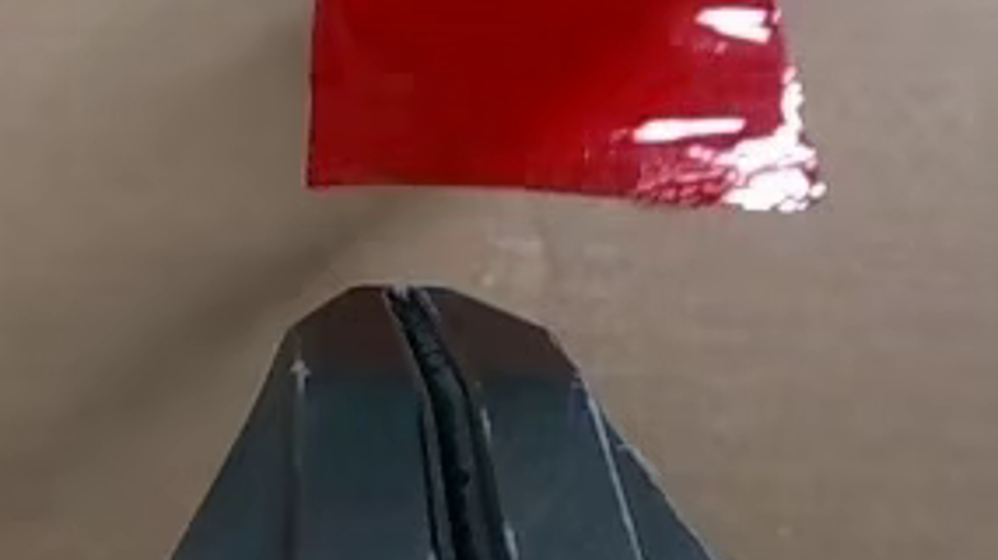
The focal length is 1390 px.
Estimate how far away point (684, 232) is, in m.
0.116
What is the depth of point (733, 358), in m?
0.107
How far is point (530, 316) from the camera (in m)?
0.111
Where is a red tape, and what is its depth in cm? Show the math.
Pixel: (516, 33)
Endpoints: (317, 31), (785, 55)
Size in pixels = √((785 - 317)² + (55 - 31)²) = 469 px
Actual size ≈ 4.4 cm
Distance = focal length × actual size / size in pixels = 1390 × 4.4 / 469 = 13.0 cm
